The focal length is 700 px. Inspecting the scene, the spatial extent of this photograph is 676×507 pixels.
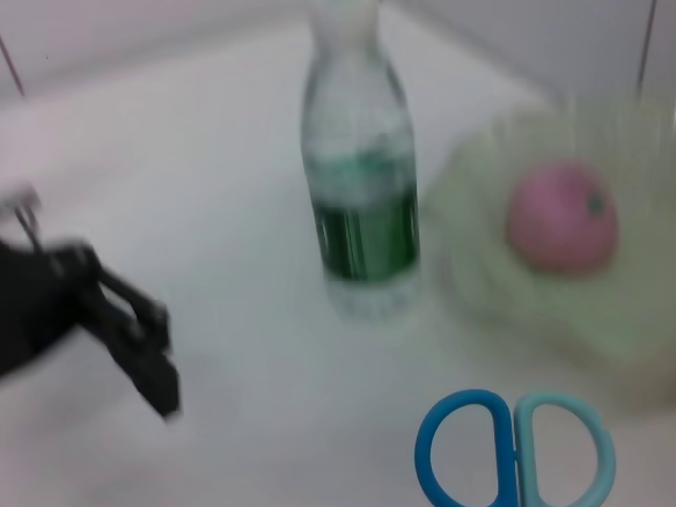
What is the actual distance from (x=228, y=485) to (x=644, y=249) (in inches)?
10.90

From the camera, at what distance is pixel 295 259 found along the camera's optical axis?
18.36 inches

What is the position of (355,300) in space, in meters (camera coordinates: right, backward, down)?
(0.010, -0.408, 0.027)

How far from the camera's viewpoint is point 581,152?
0.455 metres

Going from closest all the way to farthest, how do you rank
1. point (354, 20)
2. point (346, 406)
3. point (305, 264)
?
point (354, 20) < point (346, 406) < point (305, 264)

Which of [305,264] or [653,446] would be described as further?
[305,264]

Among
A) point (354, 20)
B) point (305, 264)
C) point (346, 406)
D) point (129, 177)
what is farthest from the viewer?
point (129, 177)

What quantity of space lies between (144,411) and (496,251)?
0.736 feet

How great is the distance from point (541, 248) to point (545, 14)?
237mm

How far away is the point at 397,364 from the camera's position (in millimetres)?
386

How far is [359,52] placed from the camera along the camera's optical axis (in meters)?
0.319

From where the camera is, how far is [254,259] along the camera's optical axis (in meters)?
0.472

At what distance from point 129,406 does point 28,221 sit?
221 millimetres

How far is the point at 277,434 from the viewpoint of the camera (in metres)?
0.360

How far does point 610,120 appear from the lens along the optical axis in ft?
1.476

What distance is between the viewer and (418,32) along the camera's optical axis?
708mm

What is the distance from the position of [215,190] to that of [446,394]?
0.860 ft

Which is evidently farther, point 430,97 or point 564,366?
point 430,97

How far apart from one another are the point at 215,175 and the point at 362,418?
0.269 meters

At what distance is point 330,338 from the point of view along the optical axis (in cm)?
40.7

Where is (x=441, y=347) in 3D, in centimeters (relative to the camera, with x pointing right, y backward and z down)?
(5.8, -39.1, 5.3)

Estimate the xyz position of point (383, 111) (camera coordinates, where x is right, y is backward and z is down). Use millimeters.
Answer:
(22, -333, -67)

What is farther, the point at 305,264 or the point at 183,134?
the point at 183,134
